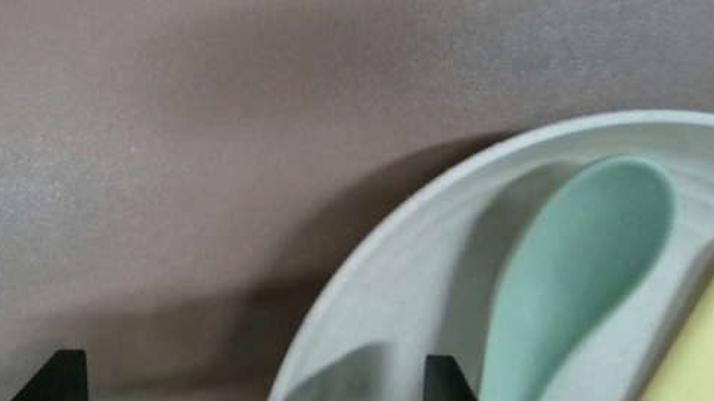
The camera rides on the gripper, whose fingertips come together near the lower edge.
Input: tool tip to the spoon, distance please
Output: Approx. 94mm.
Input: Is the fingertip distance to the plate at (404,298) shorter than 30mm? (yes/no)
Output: No.
